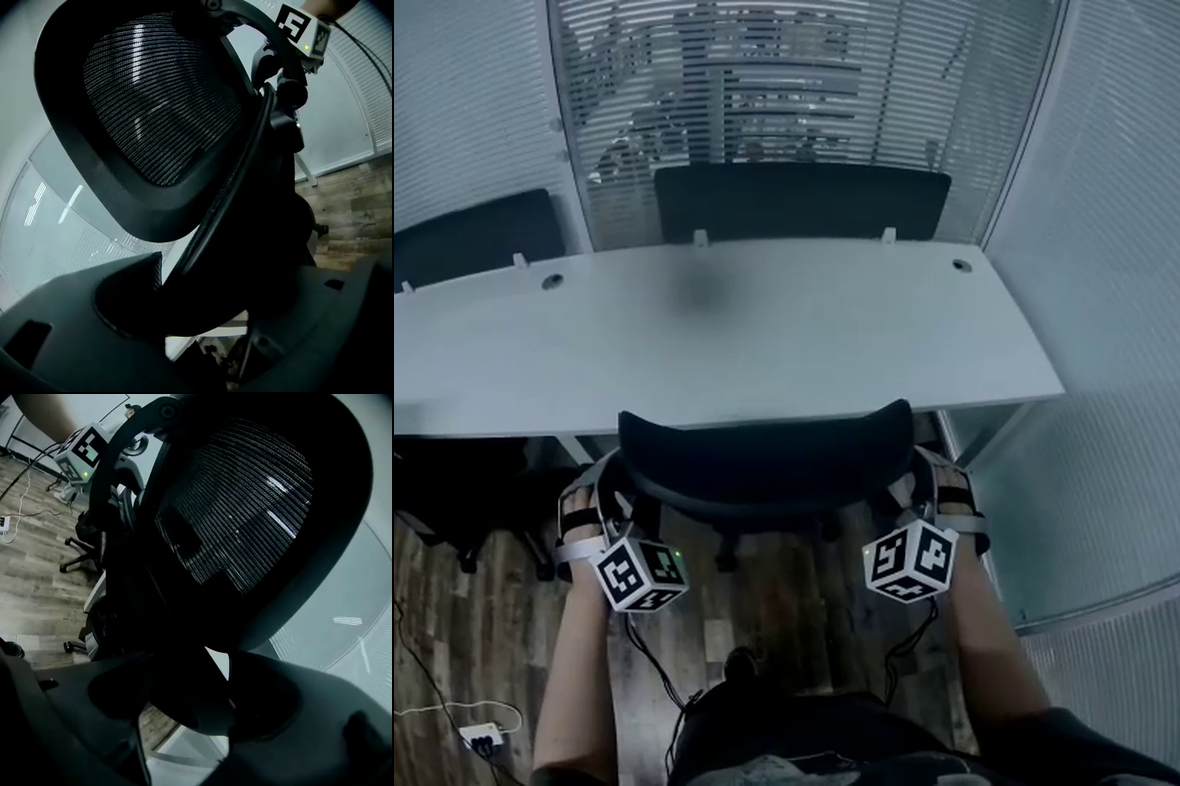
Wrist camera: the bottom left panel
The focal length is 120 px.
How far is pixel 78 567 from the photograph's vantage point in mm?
947

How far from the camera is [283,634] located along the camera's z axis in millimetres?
730

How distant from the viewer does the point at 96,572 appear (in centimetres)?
111.9

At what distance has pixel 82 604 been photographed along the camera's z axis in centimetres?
81.4

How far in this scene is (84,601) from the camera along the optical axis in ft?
2.75

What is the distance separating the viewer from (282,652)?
69.9cm

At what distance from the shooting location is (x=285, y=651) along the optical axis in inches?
27.33
